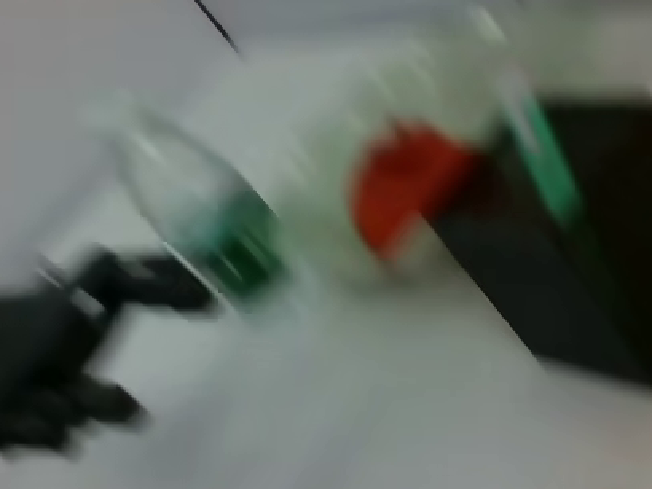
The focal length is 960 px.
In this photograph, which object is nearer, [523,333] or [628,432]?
[628,432]

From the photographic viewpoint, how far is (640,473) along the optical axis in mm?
362

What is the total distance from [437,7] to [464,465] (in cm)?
42.7

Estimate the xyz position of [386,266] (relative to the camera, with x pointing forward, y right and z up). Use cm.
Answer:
(53.4, 3.4, -1.2)

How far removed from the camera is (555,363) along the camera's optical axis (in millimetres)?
421

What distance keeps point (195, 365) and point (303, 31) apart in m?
0.364

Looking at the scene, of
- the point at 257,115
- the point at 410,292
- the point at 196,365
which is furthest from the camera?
the point at 257,115

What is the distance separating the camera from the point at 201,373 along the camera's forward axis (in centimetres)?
56.8

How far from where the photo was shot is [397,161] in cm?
50.6

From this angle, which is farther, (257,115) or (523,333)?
(257,115)

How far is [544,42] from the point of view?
550 millimetres

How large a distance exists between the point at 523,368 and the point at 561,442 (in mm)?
46

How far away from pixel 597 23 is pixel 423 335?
0.238 metres

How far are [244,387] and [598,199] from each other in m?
0.247

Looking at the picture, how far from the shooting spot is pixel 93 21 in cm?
95.7

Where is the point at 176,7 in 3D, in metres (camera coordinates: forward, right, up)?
(1.001, -0.153, 0.243)

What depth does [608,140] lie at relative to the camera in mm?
366

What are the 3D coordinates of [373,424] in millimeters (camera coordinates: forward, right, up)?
(459, 23, -86)

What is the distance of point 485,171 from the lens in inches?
15.46

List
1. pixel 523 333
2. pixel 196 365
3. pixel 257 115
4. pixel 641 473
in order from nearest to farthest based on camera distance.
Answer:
1. pixel 641 473
2. pixel 523 333
3. pixel 196 365
4. pixel 257 115

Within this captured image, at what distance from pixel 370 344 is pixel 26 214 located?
511 millimetres

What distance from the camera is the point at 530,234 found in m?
0.356
